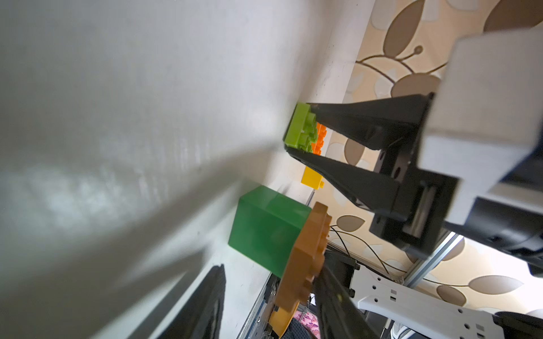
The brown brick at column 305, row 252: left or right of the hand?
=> Right
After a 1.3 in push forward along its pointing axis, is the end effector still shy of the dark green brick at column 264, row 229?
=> No
